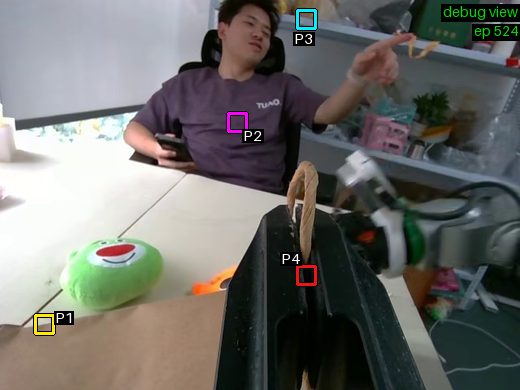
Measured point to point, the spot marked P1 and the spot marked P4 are 282 millimetres apart.
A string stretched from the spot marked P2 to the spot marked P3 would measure 642 millimetres.
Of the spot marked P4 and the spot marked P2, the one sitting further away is the spot marked P2.
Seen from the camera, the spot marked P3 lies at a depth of 1324 millimetres.
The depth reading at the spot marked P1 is 261 millimetres.
